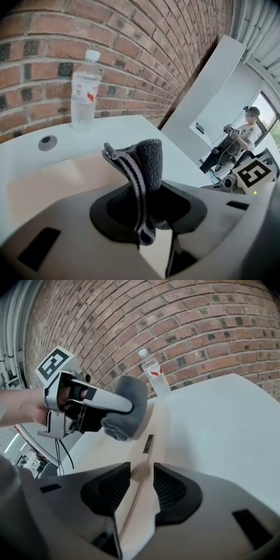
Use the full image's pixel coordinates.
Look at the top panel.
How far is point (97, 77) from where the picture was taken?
0.544ft

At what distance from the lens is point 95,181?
0.172 m

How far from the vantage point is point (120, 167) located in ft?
0.281

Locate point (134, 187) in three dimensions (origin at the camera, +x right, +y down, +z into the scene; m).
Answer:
(-0.007, 0.049, 0.080)

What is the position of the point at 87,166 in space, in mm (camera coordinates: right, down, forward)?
(-133, 66, 186)

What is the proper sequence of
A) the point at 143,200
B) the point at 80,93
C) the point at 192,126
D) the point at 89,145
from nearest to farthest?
the point at 143,200 < the point at 80,93 < the point at 89,145 < the point at 192,126

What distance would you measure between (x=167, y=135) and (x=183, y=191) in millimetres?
992

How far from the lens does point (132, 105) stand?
17.89 inches

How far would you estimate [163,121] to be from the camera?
1079 millimetres

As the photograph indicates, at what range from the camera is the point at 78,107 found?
0.183 metres

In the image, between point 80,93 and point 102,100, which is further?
point 102,100

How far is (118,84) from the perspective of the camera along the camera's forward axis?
0.303 m

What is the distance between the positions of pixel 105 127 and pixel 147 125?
0.741ft

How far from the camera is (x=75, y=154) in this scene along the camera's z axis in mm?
191

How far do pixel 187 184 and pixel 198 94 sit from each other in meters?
0.843

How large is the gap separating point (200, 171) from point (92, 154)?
47.8 cm

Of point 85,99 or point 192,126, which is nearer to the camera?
point 85,99

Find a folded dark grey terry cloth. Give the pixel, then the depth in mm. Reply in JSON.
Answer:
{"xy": [141, 164], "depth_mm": 85}
